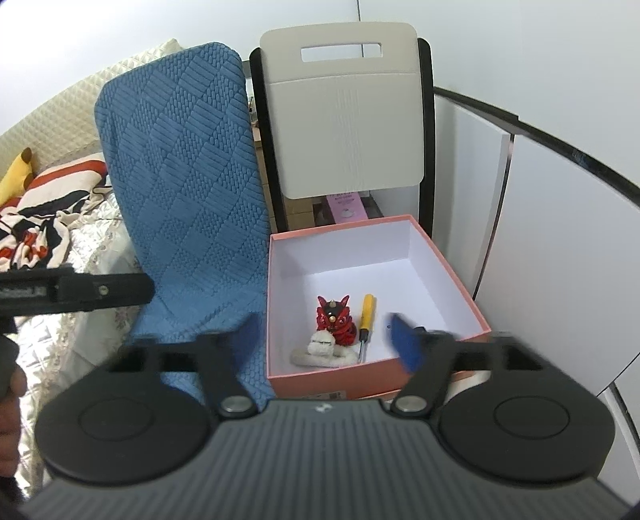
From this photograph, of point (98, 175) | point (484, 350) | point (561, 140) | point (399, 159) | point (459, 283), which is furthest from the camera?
point (98, 175)

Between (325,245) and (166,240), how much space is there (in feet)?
1.139

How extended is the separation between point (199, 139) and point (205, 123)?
3.5 centimetres

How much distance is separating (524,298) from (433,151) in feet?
1.017

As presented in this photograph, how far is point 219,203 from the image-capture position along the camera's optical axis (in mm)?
547

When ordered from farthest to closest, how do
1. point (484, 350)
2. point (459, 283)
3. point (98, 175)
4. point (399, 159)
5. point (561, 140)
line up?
1. point (98, 175)
2. point (399, 159)
3. point (459, 283)
4. point (561, 140)
5. point (484, 350)

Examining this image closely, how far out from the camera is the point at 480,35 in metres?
0.331

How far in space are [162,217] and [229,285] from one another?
212 mm

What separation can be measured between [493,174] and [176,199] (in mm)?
589

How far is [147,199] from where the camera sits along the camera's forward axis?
54.0 cm

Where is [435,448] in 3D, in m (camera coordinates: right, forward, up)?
(0.020, 0.045, -0.036)

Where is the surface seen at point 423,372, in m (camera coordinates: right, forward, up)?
(0.025, 0.069, -0.030)

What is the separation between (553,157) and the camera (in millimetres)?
271

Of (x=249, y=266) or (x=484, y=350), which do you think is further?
(x=249, y=266)

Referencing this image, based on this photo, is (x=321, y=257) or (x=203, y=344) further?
(x=321, y=257)

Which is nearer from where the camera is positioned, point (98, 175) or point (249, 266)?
point (249, 266)

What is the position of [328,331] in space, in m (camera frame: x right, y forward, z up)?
(0.003, 0.451, -0.115)

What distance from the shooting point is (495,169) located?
1.336 feet

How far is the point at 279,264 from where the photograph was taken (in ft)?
1.959

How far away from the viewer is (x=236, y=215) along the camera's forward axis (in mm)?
560

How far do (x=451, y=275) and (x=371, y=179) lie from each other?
9.08 inches

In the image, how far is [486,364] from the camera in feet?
0.238

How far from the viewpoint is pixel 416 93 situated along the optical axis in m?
0.457
